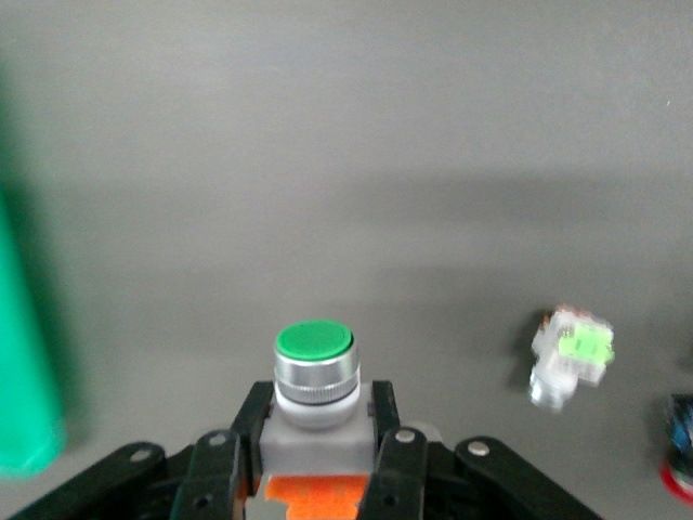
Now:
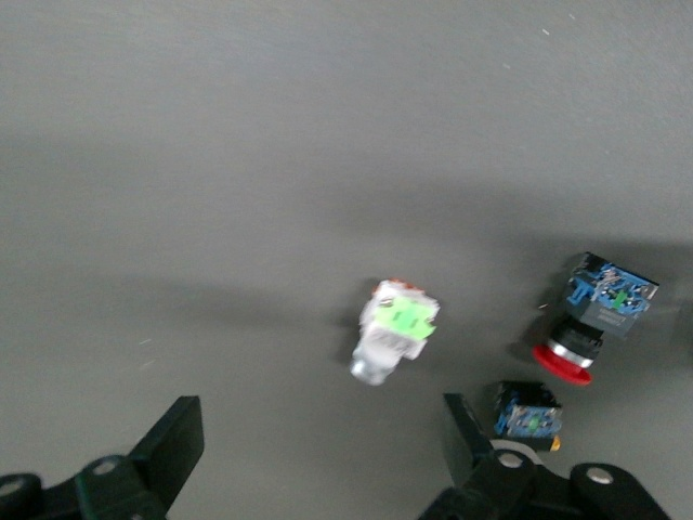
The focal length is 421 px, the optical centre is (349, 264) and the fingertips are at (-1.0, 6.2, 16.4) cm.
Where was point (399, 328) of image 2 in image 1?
[581, 355]
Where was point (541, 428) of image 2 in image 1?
out of view
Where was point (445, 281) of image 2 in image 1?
[611, 305]
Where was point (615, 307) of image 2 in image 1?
out of view
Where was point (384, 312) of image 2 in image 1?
[566, 342]
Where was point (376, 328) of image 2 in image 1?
[559, 357]
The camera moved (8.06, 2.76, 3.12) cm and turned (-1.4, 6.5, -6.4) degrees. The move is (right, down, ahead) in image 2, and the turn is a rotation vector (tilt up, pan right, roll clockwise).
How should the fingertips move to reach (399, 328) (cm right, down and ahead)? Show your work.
Match in image 1: (581, 355)
Lens distortion: small
Without the rotation = (581, 355) rotated by (1.4, -6.5, 6.4) degrees = (511, 361)
Shift in x = 511 − 399 = 112 px
Pixels from centre = 511 − 349 = 162 px
Depth = (focal length × move right − pixels from centre × move ahead) / shift = (421 × 8.06 − 162 × 3.12) / 112 = (3393.26 − 505.44) / 112 = 2887.82 / 112 = 25.8 cm
Right of the camera = (x − centre x) × depth / focal length = (399 − 349) × 25.8 / 421 = 3.1 cm
Down from the camera = (y − centre y) × depth / focal length = (328 − 264) × 25.8 / 421 = 3.9 cm
Offset = (right, down, depth) − fingertips = (3.1, 3.9, 25.8) − (-1.0, 6.2, 16.4) = (4.1, -2.3, 9.4) cm
Between the fingers? no
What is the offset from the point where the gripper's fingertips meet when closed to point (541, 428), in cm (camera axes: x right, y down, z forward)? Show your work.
Match in image 1: out of view, so can't triangulate
Depth ≈ 28.4 cm
Right of the camera ≈ 13.1 cm
Down from the camera ≈ 11.2 cm
Offset = (right, down, depth) − fingertips = (13.1, 11.2, 28.4) − (-1.0, 6.2, 16.4) = (14.1, 5.0, 12.0) cm
Between the fingers? no
